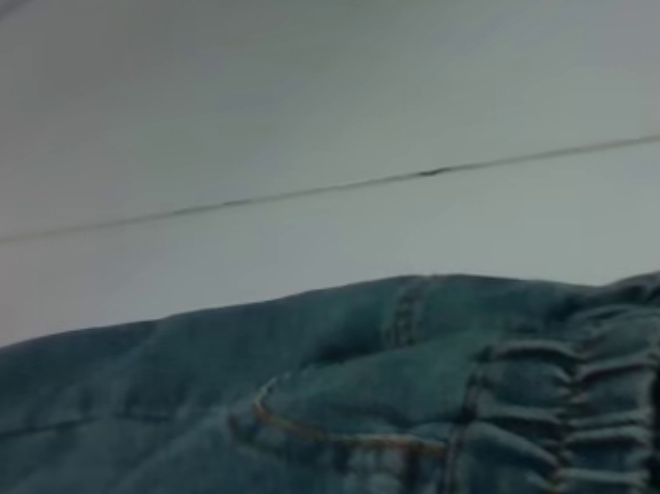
[request] Of the two, the waist at [623, 470] and the surface at [130, 51], which one is farther back?
[reply] The surface at [130, 51] is more distant.
[request] Find the real distance, not the image one, between the surface at [140, 106] and the waist at [623, 470]. Answer in millimetres.
[reply] It comes to 584 millimetres.
[request] Compute the depth of the surface at [140, 106] in camera coordinates. Answer in millimetres.
[reply] It's about 768 millimetres away.
[request] the depth at the surface at [525, 66] in millimetres?
[reply] It's about 569 millimetres away.
[request] Which is further into the scene, the surface at [205, 121] or the surface at [495, 310]?
[reply] That would be the surface at [205, 121].
[request] Which is farther from the spot the photo was taken from, the surface at [390, 312] or the surface at [219, 138]?
[reply] The surface at [219, 138] is the more distant one.
